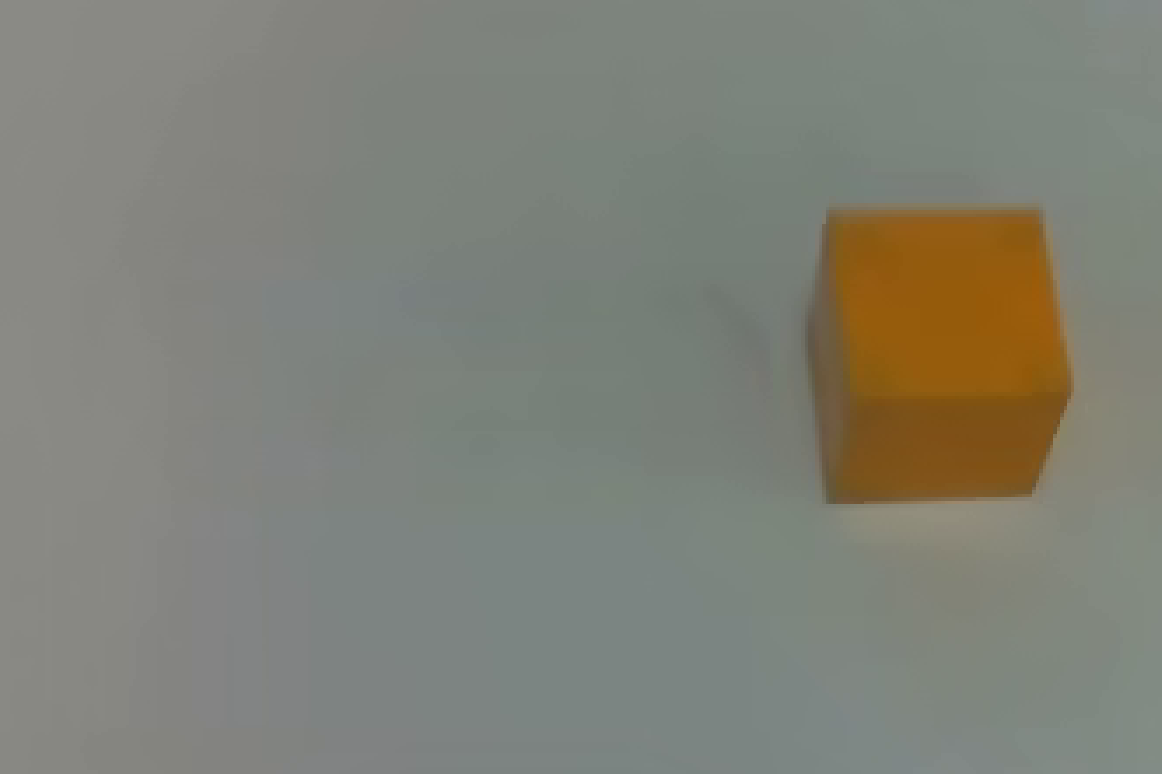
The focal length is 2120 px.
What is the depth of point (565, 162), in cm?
42.7
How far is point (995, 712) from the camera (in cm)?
36.3
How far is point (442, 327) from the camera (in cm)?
39.9
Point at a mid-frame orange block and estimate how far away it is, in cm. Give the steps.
Location: (939, 344)
Endpoints: (939, 211), (939, 499)
Span in the image = 499 - 211 = 288 px
Physical span: about 5.1 cm
Distance = focal length * physical span / span in the image = 2120 * 5.1 / 288 = 37.5 cm
